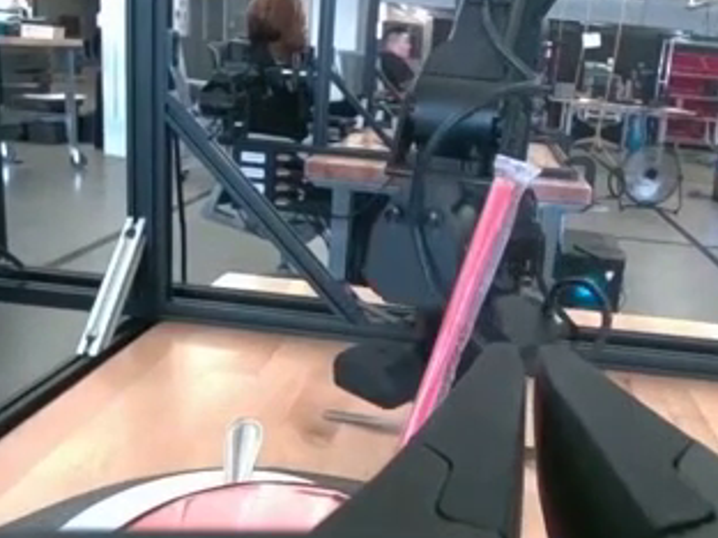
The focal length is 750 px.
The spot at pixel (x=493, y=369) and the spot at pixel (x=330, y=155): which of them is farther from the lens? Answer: The spot at pixel (x=330, y=155) is the more distant one.
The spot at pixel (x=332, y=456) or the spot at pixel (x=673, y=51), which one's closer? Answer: The spot at pixel (x=332, y=456) is closest.
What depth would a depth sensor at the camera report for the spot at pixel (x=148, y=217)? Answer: Close to 80.4 cm.
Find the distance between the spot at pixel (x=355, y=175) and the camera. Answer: Maybe 199.7 cm.
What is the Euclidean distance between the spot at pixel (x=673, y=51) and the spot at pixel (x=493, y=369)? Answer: They're about 501.6 cm apart.
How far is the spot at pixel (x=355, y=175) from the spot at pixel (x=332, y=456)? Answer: They're about 148.3 cm apart.
